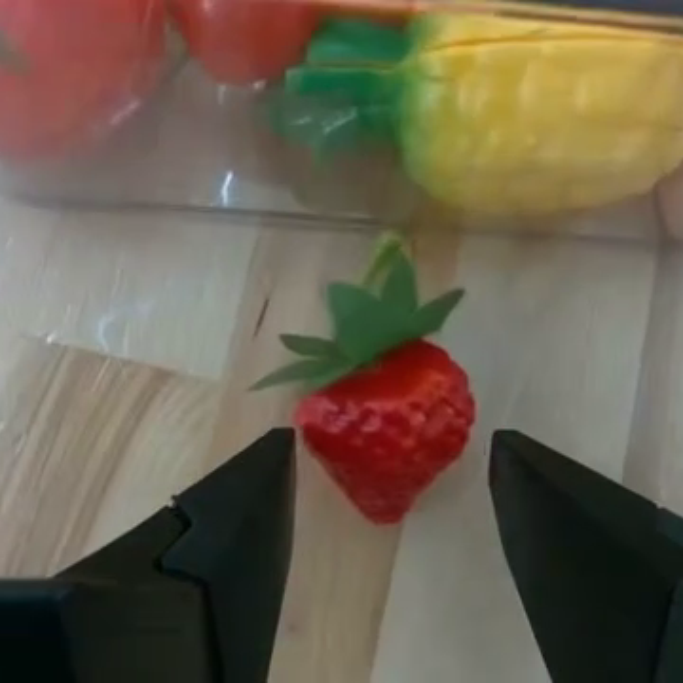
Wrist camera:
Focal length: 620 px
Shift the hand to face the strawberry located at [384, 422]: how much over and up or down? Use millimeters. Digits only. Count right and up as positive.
(-3, +9)

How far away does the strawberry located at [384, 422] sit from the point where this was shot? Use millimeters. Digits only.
102

